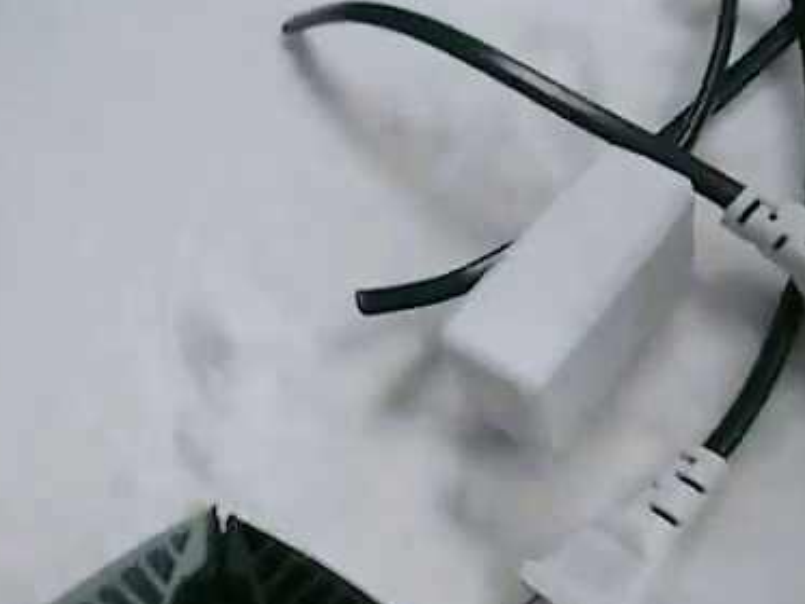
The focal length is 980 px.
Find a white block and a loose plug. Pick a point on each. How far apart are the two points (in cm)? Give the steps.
White block: at (568, 296), depth ~ 14.0 cm
Loose plug: at (607, 581), depth ~ 15.0 cm
Offset across the image ~ 4.4 cm
Depth offset = 15.0 - 14.0 = 1.0 cm
Total distance = sqrt(offset across the image**2 + depth offset**2) = sqrt(4.4**2 + 1.0**2) = 4.5 cm
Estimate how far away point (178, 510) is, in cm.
18.5
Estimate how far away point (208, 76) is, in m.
0.206
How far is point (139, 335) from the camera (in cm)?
19.7
